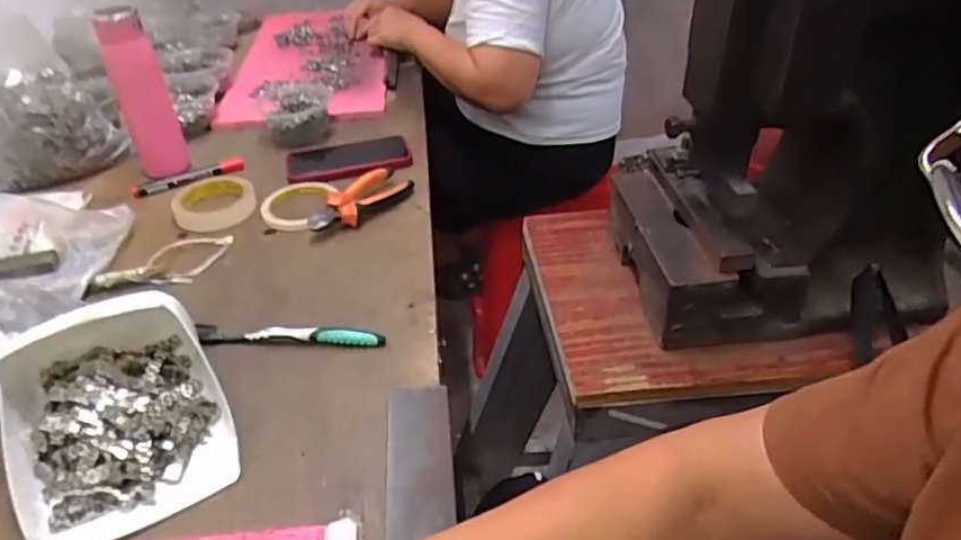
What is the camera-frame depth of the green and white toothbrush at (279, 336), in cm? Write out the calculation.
Edge pixels: (198, 334), (385, 337)
True size across the line of sight ≈ 17.5 cm
Apparent size = √((385 − 198)² + (337 − 334)²) = 187 px
Focal length ≈ 660 px
Depth = focal length × true size / apparent size = 660 × 17.5 / 187 = 61.8 cm
